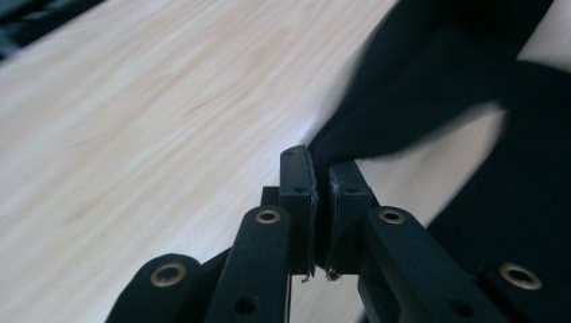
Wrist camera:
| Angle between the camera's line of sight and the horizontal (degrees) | 57 |
